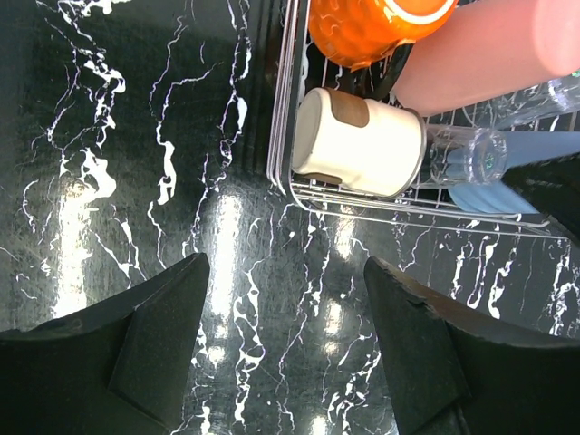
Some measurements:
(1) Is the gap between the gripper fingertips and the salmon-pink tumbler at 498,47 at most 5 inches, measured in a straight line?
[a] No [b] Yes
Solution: a
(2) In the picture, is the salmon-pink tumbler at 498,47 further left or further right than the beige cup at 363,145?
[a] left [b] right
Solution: b
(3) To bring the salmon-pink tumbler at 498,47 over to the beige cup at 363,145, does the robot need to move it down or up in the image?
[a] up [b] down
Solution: b
